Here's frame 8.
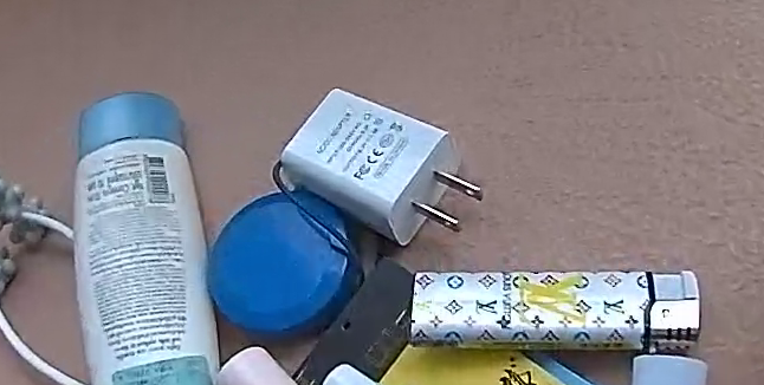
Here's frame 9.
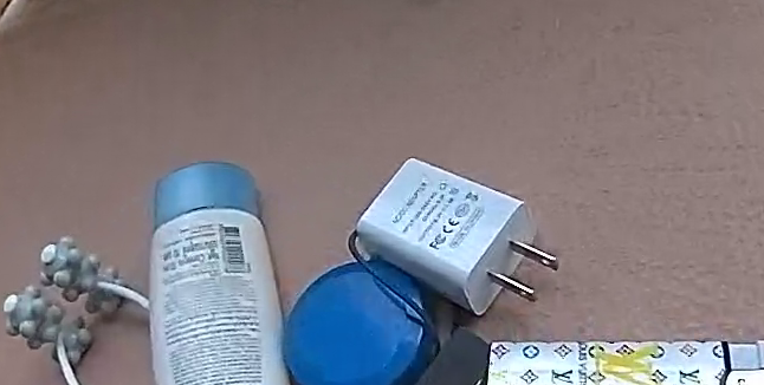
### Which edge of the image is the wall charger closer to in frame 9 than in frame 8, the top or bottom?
bottom

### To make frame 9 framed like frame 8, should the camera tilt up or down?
down

